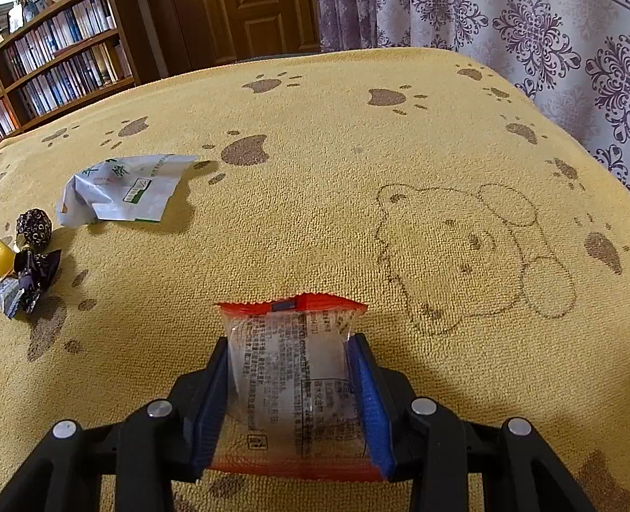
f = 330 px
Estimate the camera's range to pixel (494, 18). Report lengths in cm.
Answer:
36.6 cm or so.
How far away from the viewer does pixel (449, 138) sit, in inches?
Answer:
Estimated at 8.8 in.
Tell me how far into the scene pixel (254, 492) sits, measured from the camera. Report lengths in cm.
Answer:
I'd estimate 9.3 cm.
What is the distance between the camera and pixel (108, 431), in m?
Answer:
The depth is 0.064 m.
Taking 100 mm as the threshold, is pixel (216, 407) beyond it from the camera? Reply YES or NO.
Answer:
NO.
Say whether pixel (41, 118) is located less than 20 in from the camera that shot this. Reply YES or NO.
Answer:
NO.
